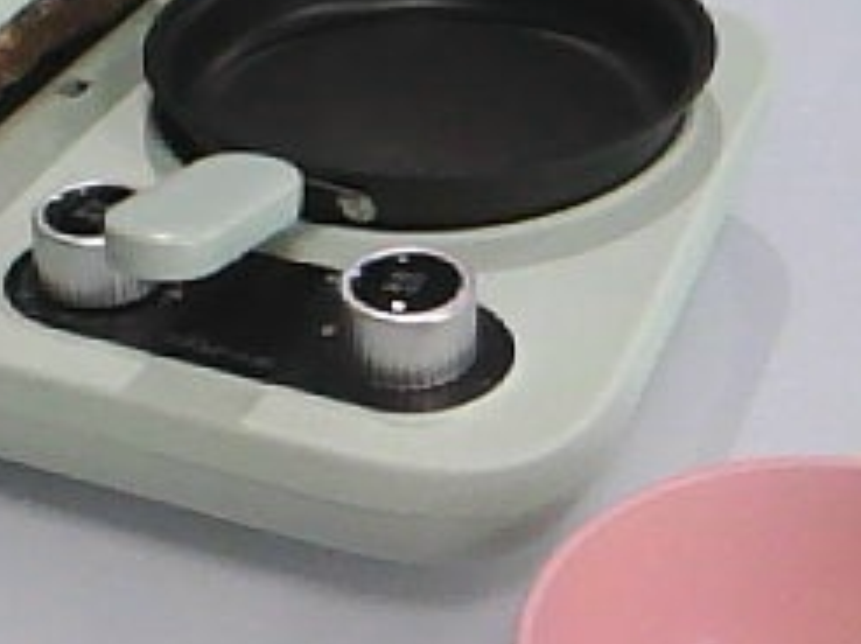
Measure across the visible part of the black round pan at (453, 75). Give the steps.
True size ≈ 15.6 cm
Opposite edges: (148, 77), (705, 77)
Size in pixels = 705 - 148 = 557 px
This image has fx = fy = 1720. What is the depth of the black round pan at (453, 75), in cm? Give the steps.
Distance from the camera = focal length · true size / size in pixels = 1720 · 15.6 / 557 = 48.2 cm
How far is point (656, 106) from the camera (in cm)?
49.8
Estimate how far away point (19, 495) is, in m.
0.47
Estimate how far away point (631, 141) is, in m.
0.45
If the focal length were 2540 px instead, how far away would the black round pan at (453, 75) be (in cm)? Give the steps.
Distance from the camera = focal length · true size / size in pixels = 2540 · 15.6 / 557 = 71.1 cm
